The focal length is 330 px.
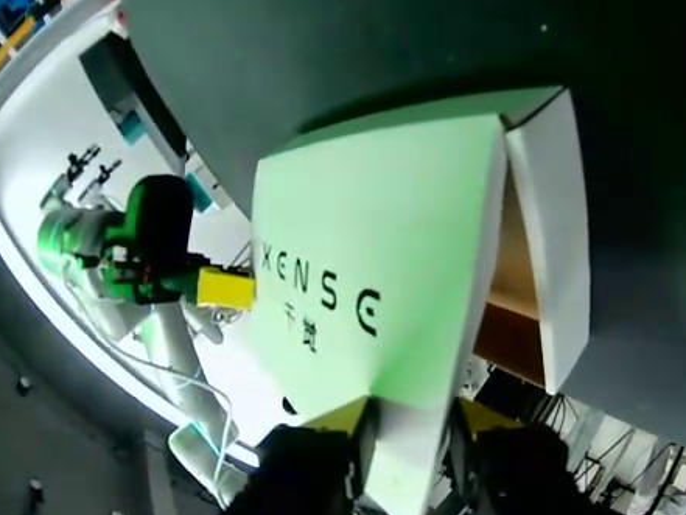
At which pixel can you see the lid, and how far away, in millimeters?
(367, 248), 107 millimeters

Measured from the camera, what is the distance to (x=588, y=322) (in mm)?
135

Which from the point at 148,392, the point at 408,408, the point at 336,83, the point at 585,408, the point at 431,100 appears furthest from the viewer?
the point at 148,392

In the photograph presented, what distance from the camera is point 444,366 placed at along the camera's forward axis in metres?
0.08

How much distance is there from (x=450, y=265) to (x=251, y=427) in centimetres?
367.2

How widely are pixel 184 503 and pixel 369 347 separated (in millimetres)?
4096

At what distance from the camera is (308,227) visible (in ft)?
0.48

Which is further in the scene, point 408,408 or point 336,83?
point 336,83

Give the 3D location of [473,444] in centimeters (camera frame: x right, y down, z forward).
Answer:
(3.1, 4.8, 6.8)

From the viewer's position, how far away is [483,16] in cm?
7.7

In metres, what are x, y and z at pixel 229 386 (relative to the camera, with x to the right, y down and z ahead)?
(-1.198, 1.264, 2.989)

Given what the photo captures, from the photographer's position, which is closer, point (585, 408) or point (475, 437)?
point (475, 437)

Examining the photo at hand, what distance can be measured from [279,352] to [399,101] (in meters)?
0.15

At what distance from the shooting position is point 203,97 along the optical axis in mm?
360

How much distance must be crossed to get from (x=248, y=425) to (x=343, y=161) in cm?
363.3

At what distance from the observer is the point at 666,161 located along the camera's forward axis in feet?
0.19

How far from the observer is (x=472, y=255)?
2.88 inches

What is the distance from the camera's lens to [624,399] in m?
0.15
